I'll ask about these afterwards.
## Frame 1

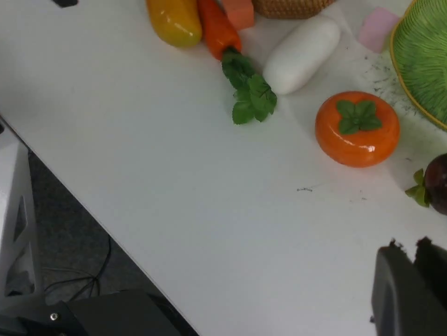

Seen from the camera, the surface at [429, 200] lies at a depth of 416 mm.
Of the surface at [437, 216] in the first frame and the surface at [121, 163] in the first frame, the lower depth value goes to the surface at [437, 216] in the first frame.
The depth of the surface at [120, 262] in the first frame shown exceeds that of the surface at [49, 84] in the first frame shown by 685 mm.
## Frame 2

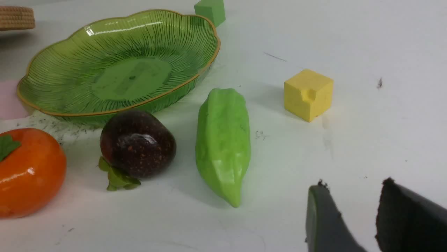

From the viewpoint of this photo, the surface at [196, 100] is 373 mm away.
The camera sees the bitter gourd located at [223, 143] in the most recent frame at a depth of 253 mm.
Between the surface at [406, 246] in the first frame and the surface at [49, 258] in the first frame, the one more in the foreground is the surface at [406, 246] in the first frame.
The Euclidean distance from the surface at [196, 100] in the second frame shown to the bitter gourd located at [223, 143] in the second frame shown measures 133 mm.
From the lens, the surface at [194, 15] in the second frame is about 457 mm away.
